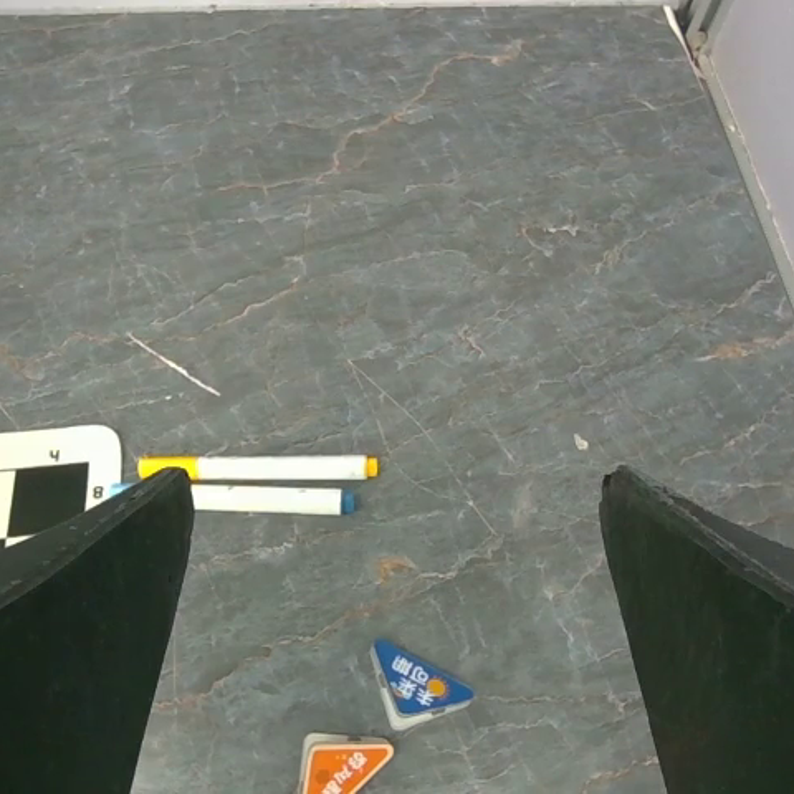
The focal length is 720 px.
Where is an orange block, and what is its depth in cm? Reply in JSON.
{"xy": [341, 761], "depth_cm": 30.5}
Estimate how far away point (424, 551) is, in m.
0.36
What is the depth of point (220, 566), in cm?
35.2
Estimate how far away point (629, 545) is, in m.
0.13
